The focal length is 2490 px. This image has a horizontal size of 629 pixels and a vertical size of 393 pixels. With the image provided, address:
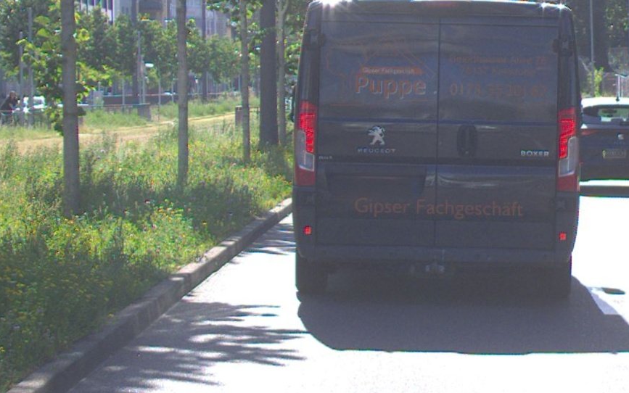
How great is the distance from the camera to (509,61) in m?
16.7

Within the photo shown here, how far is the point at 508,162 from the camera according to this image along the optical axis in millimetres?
16839

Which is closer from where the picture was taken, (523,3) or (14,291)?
(14,291)

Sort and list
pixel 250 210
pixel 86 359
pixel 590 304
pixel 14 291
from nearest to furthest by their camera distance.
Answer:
pixel 86 359, pixel 14 291, pixel 590 304, pixel 250 210

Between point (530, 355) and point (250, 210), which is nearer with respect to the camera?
point (530, 355)

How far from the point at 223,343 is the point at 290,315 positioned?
180 centimetres

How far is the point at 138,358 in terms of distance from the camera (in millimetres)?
13858

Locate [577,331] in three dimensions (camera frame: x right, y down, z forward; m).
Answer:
(1.65, 0.85, 15.63)

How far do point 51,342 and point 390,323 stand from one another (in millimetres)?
3730

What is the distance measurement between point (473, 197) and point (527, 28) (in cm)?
119

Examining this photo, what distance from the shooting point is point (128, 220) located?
21966 millimetres

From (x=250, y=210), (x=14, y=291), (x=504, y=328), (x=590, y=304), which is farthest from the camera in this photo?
(x=250, y=210)

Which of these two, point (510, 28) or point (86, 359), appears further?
point (510, 28)

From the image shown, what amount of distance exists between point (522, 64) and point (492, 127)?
48 centimetres

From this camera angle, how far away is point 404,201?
1680 cm

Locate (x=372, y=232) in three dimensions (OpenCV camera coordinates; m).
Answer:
(0.40, 0.24, 16.86)

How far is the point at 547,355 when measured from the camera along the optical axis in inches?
560

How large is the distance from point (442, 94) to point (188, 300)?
2.19 m

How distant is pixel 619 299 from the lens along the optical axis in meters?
18.2

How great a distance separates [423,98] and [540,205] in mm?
1074

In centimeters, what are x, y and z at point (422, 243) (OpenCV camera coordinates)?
(73, 32, 1687)

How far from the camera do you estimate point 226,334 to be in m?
15.3

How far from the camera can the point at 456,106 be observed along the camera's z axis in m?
16.8
